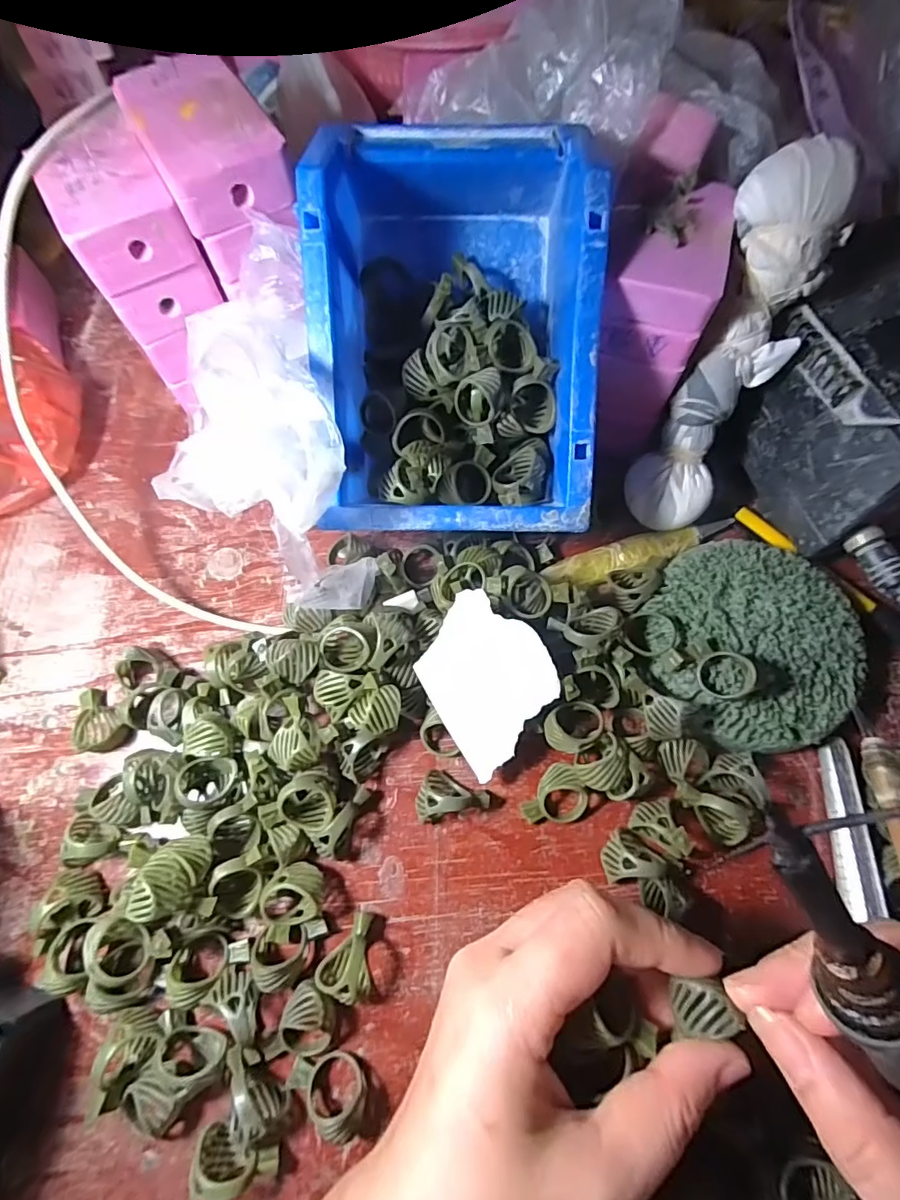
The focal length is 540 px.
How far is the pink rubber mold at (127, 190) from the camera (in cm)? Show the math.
Edges: (73, 131), (159, 280)
Actual size ≈ 7.9 cm
Apparent size = √((159 - 73)² + (280 - 131)²) = 172 px
Distance = focal length · actual size / apparent size = 540 · 7.9 / 172 = 24.8 cm
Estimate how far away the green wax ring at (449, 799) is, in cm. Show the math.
Edges: (416, 798), (492, 798)
Actual size ≈ 3.5 cm
Apparent size = 492 - 416 = 76 px
Distance = focal length · actual size / apparent size = 540 · 3.5 / 76 = 24.9 cm
